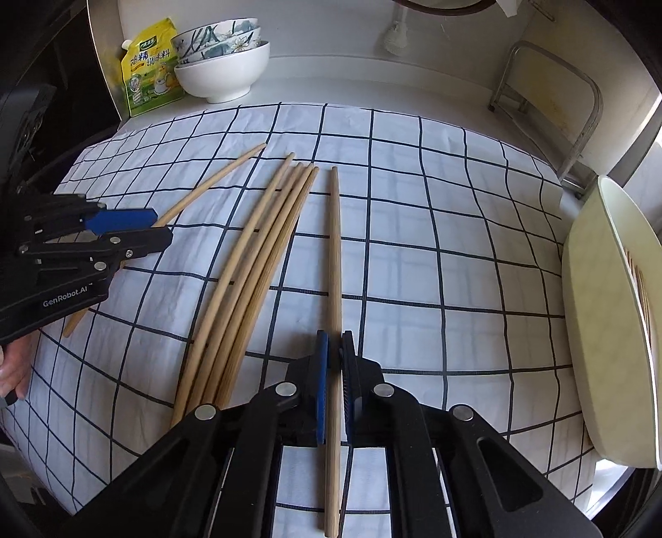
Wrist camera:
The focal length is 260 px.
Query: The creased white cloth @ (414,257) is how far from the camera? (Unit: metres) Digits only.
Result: 0.153
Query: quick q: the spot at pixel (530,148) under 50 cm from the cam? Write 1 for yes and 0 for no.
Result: 1
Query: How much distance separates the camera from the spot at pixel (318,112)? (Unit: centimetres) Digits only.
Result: 20.5
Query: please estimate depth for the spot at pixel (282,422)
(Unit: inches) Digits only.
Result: 2.7
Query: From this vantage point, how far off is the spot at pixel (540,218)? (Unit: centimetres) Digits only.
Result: 18.3
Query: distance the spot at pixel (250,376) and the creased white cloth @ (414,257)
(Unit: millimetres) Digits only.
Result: 118
